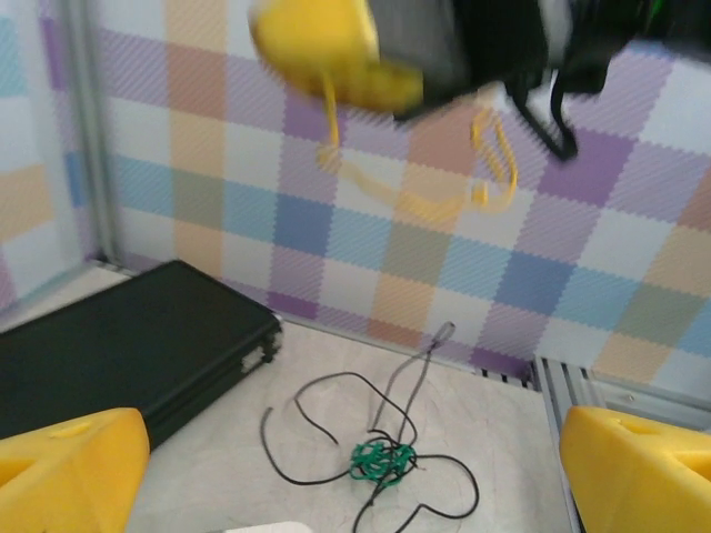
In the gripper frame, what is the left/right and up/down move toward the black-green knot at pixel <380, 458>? 1.3 inches right and 11.8 inches down in the gripper's frame.
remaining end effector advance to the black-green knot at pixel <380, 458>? 9.8 inches along the approach axis.
